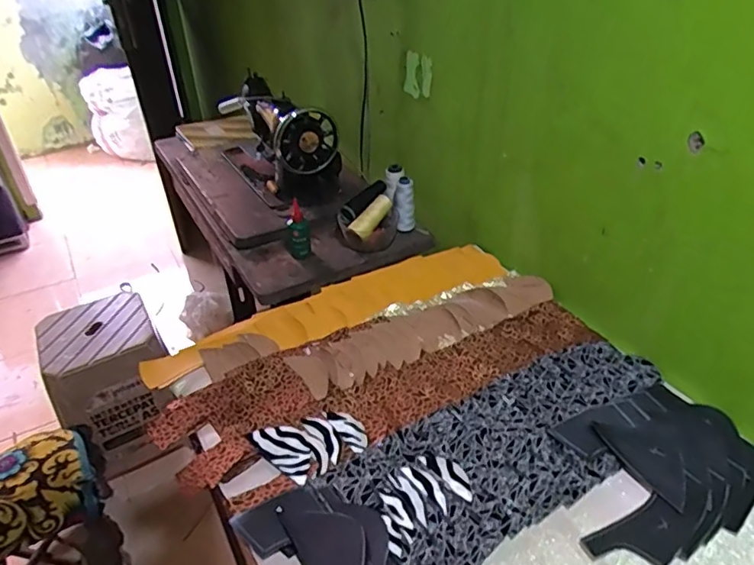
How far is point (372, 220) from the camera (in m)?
1.070
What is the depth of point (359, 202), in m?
1.091
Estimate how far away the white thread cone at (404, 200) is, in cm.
112.0
